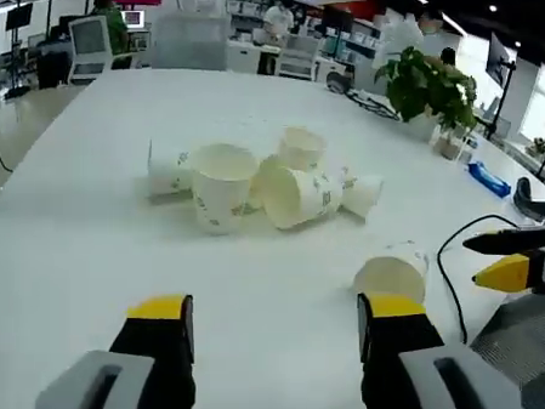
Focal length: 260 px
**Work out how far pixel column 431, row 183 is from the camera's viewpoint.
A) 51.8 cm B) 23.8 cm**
A

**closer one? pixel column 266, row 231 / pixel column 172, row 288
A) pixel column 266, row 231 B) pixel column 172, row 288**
B

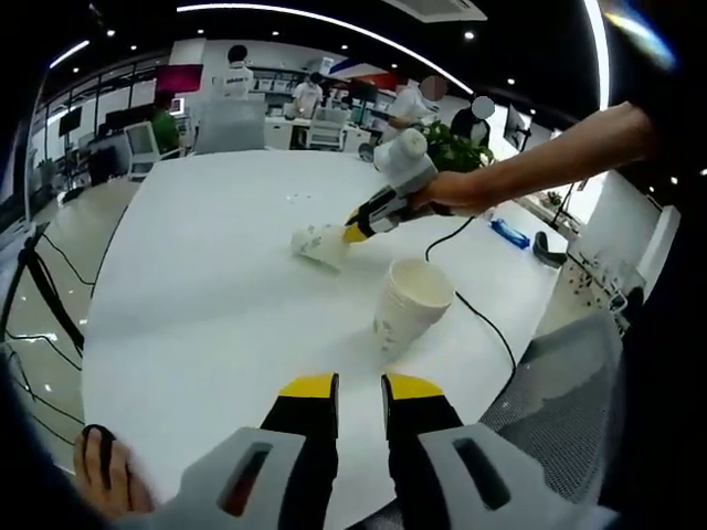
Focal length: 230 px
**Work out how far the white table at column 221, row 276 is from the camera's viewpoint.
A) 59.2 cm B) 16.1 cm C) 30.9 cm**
C

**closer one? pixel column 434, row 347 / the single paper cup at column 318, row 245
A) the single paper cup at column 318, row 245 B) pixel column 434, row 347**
B

